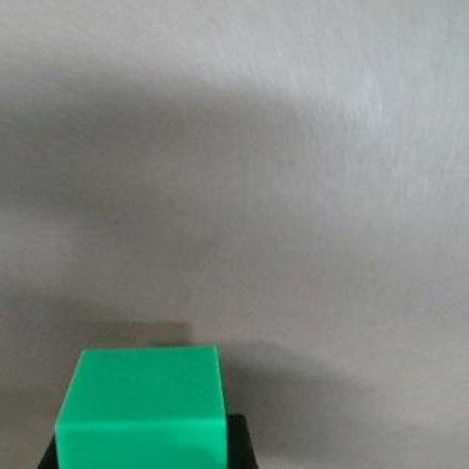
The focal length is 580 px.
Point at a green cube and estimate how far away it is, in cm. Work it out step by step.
Position in the image: (140, 451)
Edges: (57, 457), (226, 451)
Apparent span = √((226 − 57)² + (457 − 451)²) = 169 px
Real span ≈ 3.6 cm
Distance = focal length × real span / apparent span = 580 × 3.6 / 169 = 12.4 cm
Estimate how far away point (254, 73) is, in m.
0.151
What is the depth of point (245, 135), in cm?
15.4
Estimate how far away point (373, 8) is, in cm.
14.6
